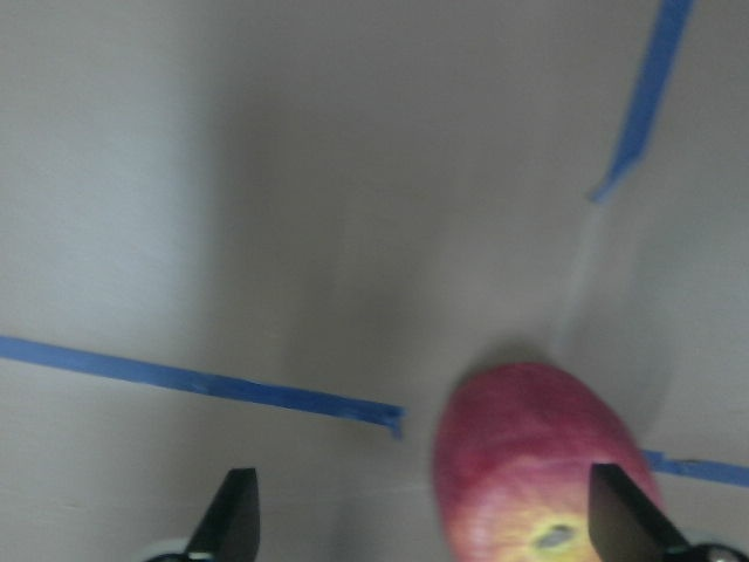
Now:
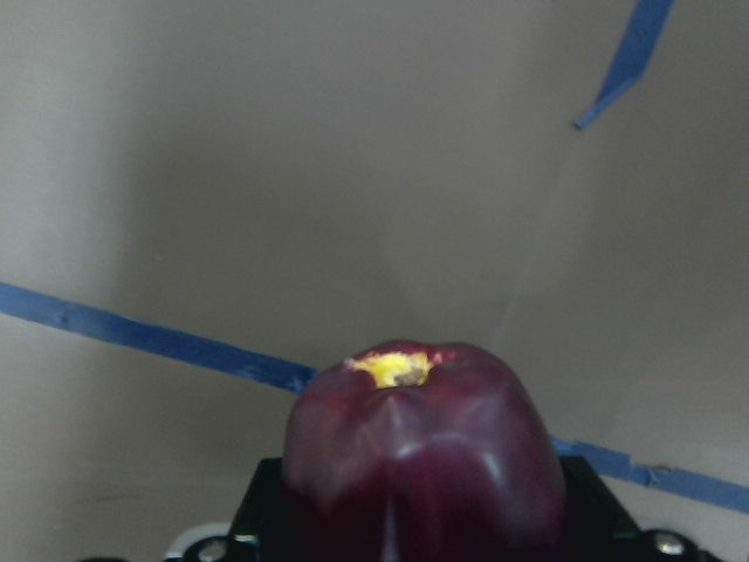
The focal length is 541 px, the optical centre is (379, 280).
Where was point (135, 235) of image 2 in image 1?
[394, 354]
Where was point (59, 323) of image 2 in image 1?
[348, 412]
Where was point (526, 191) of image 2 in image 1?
[653, 291]
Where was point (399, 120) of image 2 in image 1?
[564, 260]
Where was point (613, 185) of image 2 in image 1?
[714, 279]
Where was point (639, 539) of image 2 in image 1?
on the gripper
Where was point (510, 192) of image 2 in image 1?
[642, 293]
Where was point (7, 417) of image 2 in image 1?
[317, 472]
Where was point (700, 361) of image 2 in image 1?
out of view
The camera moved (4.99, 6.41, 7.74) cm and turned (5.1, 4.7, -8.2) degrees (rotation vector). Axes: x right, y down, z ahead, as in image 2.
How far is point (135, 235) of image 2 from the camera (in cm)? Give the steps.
Match in image 1: (394, 354)
Lens distortion: small
Corrected for the turn = (394, 354) rotated by (-5.1, -4.7, 8.2) degrees = (335, 402)
Parallax in x = 335 − 135 = 200 px
Pixels from centre = 335 − 379 = -44 px
Depth = (focal length × move right − pixels from centre × move ahead) / parallax = (541 × 4.99 − (-44) × 7.74) / 200 = (2699.59 − (-340.56)) / 200 = 3040.15 / 200 = 15.2 cm
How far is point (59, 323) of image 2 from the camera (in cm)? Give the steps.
Match in image 1: (348, 412)
Lens distortion: small
Corrected for the turn = (348, 412) rotated by (-5.1, -4.7, 8.2) degrees = (279, 456)
Parallax in x = 279 − 59 = 220 px
Pixels from centre = 279 − 379 = -100 px
Depth = (focal length × move right − pixels from centre × move ahead) / parallax = (541 × 4.99 − (-100) × 7.74) / 220 = (2699.59 − (-774)) / 220 = 3473.59 / 220 = 15.8 cm
